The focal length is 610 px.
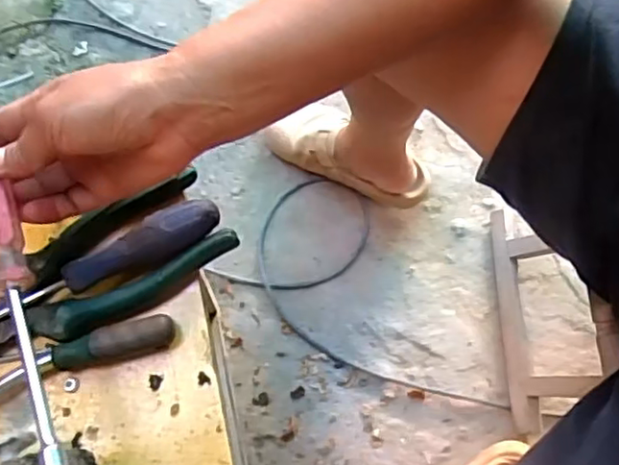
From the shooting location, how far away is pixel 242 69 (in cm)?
31.7

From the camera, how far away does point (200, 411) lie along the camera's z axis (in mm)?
385

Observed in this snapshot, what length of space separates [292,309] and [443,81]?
0.48 metres

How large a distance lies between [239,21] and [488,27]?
0.17m

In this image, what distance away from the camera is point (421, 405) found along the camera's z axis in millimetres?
795

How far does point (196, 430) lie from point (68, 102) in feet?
0.67

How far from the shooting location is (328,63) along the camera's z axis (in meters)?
0.33

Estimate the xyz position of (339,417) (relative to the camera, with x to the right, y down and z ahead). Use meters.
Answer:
(0.039, 0.232, 0.792)

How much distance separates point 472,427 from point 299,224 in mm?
349

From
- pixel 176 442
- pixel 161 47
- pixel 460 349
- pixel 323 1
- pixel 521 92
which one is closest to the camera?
pixel 323 1

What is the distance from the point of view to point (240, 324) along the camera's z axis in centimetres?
83.4

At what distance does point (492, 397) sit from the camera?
794 millimetres

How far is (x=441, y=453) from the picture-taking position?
2.544 feet

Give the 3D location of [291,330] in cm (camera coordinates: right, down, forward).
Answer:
(-2.3, 13.0, 83.0)

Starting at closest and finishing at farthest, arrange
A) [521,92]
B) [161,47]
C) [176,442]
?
[176,442] → [521,92] → [161,47]

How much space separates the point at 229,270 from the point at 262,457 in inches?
9.55

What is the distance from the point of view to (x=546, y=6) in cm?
38.8

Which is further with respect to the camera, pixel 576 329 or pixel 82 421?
pixel 576 329

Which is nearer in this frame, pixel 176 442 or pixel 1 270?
pixel 1 270

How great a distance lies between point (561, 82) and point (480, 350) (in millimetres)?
480

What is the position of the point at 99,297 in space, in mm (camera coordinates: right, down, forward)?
(-128, 39, 388)

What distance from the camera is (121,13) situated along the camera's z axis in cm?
93.8

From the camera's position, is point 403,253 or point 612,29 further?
point 403,253
